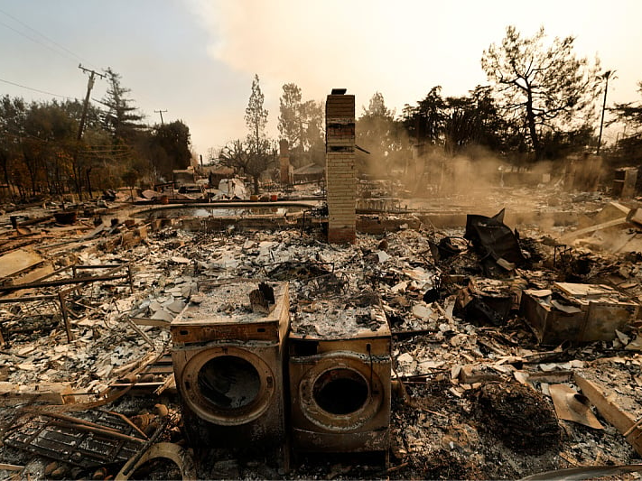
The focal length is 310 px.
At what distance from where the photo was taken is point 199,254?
823cm

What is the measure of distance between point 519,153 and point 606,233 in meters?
21.2

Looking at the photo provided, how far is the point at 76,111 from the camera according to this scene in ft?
122

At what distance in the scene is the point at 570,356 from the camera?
3.82 meters

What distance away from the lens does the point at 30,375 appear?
4.08 meters

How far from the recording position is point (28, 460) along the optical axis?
282cm

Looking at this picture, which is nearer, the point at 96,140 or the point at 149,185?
the point at 149,185

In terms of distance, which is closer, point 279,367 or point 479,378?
point 279,367

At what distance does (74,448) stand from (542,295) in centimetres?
561

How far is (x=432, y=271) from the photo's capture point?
679 cm

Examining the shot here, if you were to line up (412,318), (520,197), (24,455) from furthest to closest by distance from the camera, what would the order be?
1. (520,197)
2. (412,318)
3. (24,455)

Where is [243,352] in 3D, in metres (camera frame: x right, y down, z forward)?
(-0.57, 0.83, 2.32)

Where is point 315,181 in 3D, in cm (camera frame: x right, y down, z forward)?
(-45, -565, 2993)

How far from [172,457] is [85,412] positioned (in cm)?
135

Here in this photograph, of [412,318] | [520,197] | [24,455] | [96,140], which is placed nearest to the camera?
[24,455]

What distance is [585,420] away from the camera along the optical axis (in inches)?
111

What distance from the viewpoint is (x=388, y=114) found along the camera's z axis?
41227 millimetres

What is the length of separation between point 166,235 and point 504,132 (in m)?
27.8

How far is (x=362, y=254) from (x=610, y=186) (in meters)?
21.8

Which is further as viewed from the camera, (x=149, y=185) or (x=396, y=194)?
(x=149, y=185)

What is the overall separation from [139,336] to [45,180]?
76.3 ft

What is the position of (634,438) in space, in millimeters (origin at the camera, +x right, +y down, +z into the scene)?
(2770, 1747, 2592)

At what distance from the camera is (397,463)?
8.47 feet
